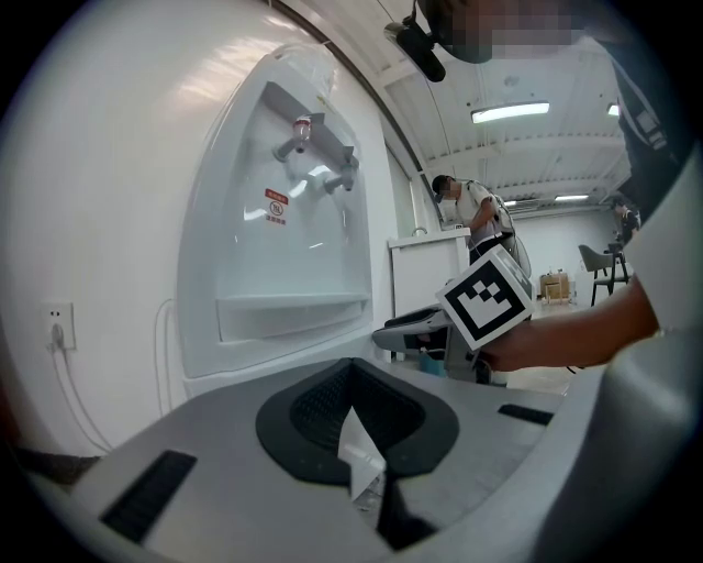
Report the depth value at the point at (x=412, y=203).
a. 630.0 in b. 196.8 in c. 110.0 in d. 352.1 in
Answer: c
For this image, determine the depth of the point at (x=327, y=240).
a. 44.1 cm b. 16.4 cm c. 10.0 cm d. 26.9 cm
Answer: d
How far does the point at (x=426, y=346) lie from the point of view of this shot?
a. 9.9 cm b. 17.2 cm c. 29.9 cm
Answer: b
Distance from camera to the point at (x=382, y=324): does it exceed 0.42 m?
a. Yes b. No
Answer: a
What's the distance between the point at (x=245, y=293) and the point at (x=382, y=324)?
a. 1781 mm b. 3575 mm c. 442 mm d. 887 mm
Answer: d
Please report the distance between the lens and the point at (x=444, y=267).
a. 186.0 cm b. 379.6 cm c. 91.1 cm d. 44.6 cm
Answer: c
